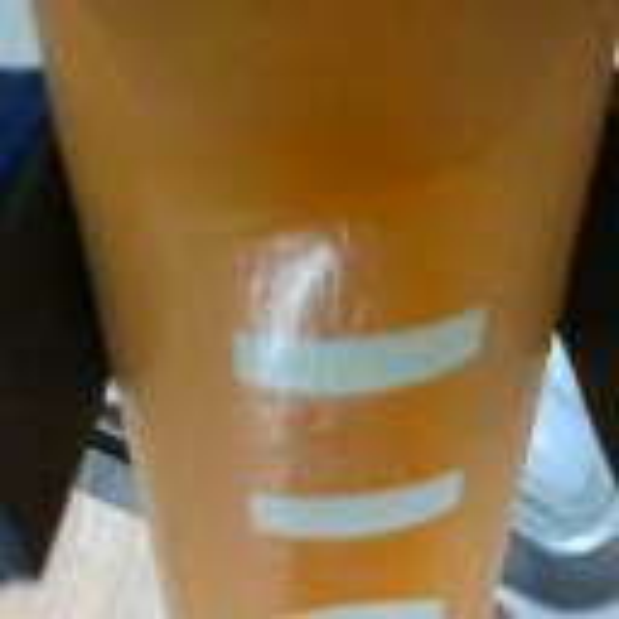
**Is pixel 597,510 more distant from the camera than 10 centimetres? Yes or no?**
yes

